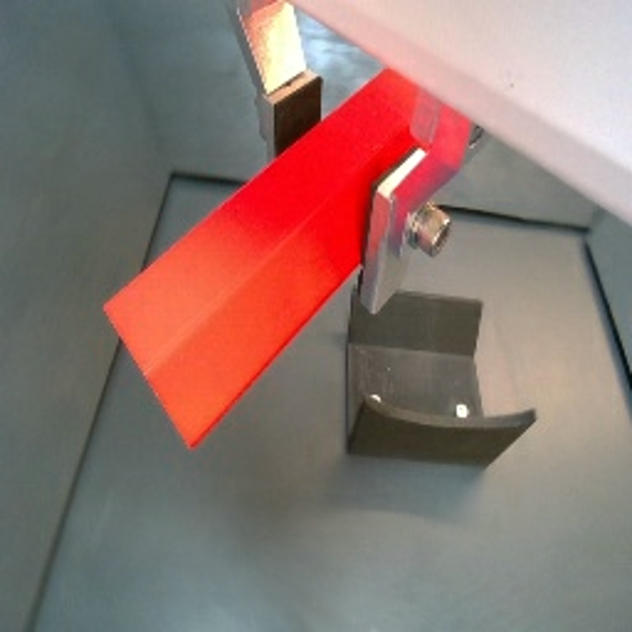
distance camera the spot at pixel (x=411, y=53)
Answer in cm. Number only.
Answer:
7.3
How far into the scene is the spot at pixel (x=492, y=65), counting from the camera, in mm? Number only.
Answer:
63
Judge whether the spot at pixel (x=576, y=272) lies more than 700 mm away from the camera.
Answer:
No.
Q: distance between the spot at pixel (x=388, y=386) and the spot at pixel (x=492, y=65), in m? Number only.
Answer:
0.291
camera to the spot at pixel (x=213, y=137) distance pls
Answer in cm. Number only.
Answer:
42.7
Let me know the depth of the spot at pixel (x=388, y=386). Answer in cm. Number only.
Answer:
34.1
